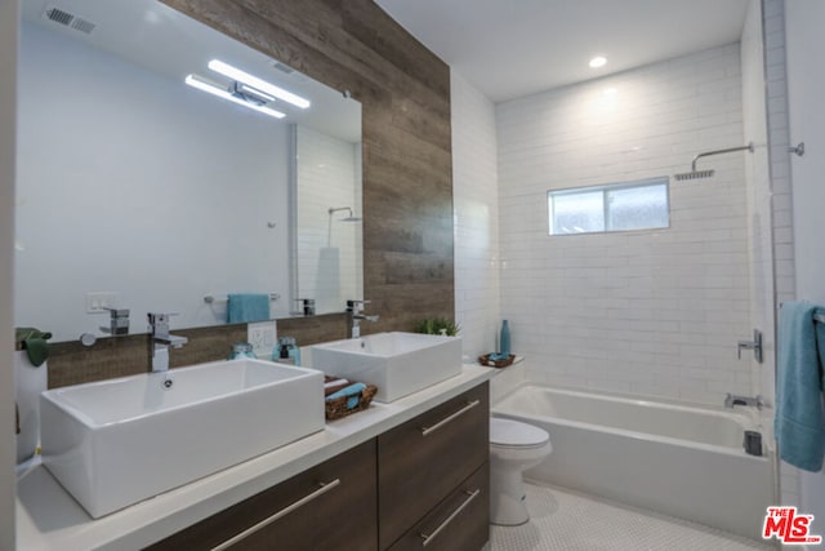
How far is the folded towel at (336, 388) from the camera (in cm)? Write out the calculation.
Opposite edges: (324, 395), (351, 381)
Physical span ≈ 10.1 cm
Span in the image = sqrt((351 - 324)^2 + (395 - 381)^2) = 30 px
Focal length ≈ 420 px
Distance from the camera = focal length * physical span / span in the image = 420 * 10.1 / 30 = 141.4 cm
